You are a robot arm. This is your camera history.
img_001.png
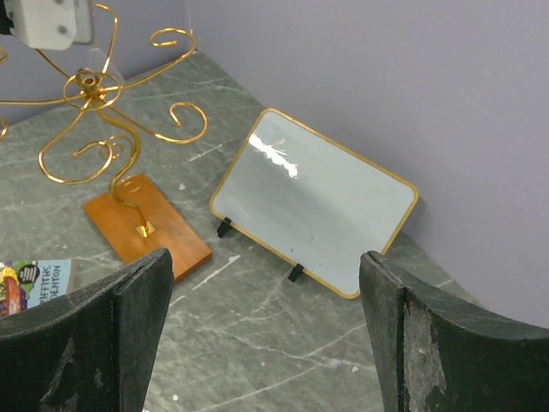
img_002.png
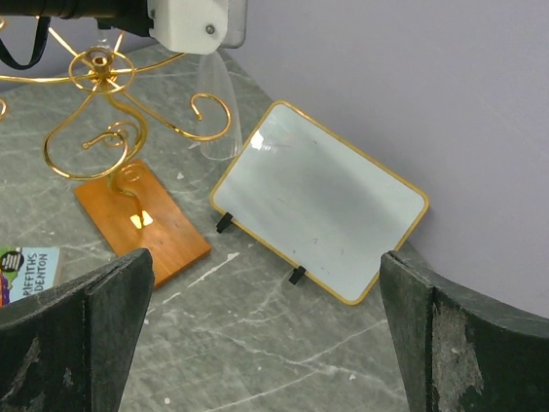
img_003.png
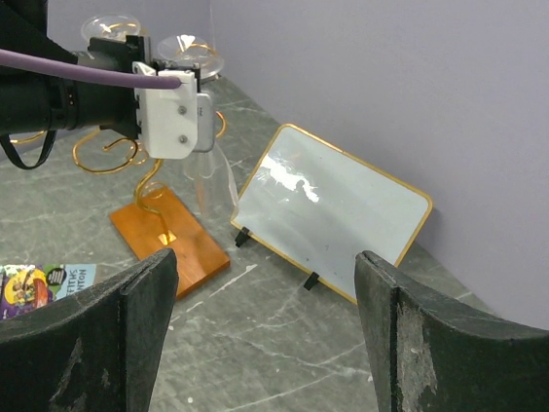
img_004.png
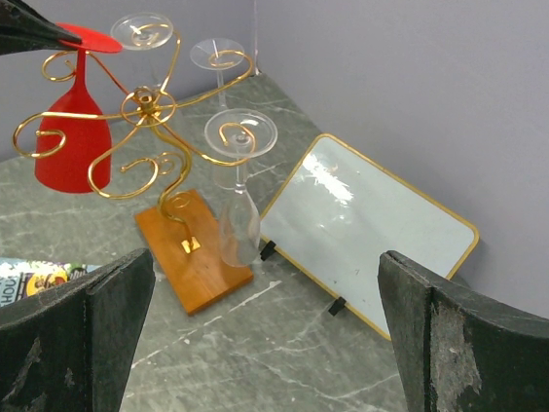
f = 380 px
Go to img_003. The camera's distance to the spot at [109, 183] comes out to 76.7 centimetres.
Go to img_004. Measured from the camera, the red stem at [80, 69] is 40.5 centimetres away.
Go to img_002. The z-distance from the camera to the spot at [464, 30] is 46.0 centimetres.
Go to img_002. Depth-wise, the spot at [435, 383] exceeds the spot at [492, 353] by 2.5 centimetres.
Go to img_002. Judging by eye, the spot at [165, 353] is 53.4 centimetres from the camera.
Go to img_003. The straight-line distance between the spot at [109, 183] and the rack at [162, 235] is 18.5 centimetres.
